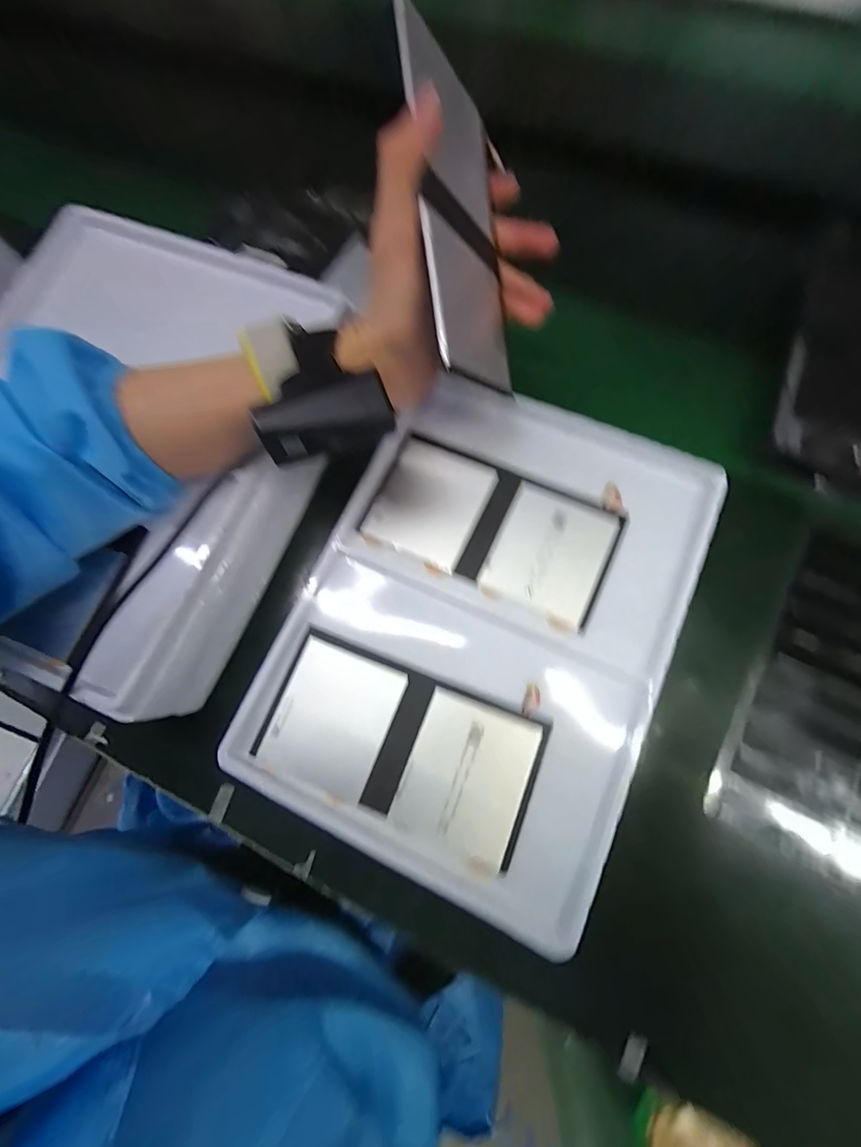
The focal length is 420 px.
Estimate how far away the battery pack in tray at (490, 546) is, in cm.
30.3
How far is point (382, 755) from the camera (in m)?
0.268
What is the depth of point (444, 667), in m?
0.278
